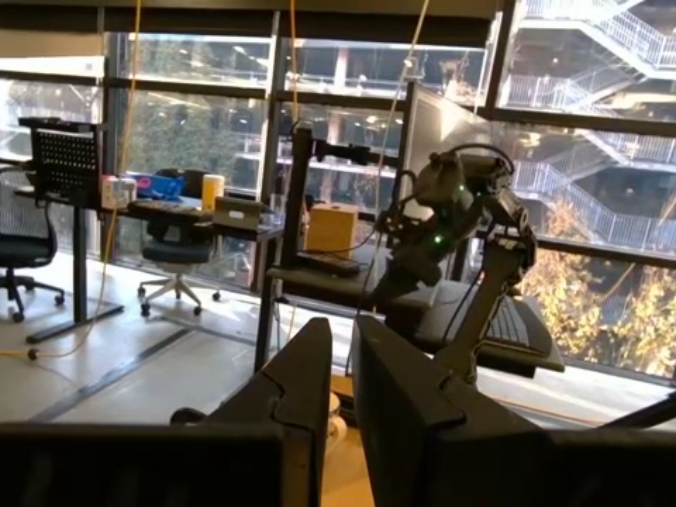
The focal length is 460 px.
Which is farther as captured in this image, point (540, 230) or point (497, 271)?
point (540, 230)

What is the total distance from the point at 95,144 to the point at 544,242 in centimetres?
297.3

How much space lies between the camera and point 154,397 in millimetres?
2287

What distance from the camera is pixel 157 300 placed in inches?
140.73

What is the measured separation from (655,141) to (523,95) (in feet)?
2.883

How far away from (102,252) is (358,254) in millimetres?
3022

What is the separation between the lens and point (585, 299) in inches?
132.49

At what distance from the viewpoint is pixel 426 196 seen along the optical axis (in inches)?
23.79

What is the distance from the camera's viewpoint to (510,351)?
43.58 inches

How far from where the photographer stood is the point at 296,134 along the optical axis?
4.302ft

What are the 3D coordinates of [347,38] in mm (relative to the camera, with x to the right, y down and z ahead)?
(63, -1635, 3492)

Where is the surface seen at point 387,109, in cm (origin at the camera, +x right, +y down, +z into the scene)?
(37.0, -109.4, 350.6)

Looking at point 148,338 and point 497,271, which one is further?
point 148,338

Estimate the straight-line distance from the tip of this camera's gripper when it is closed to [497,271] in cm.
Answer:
70.3

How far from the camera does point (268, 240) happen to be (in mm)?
2135

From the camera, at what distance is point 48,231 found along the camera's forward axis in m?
3.142

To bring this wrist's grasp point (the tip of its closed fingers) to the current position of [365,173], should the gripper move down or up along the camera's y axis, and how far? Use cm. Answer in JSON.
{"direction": "up", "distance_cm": 58.7}

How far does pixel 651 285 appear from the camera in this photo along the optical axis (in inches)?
127.85

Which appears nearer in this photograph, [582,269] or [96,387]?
[96,387]

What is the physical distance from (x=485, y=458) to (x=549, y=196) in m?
3.630

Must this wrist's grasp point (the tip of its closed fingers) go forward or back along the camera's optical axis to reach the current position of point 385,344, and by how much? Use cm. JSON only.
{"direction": "back", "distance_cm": 2.4}

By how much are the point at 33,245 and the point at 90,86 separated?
1.661 m

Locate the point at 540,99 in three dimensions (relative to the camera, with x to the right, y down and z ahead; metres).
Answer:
(1.391, -1.068, 3.273)

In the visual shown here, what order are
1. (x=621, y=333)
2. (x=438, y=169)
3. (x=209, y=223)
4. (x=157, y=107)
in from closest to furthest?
(x=438, y=169), (x=209, y=223), (x=621, y=333), (x=157, y=107)

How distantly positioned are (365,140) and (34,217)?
2.539 metres

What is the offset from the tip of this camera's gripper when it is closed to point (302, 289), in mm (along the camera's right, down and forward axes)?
(-105, 81, 1172)

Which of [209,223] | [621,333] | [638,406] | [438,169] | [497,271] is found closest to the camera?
[438,169]
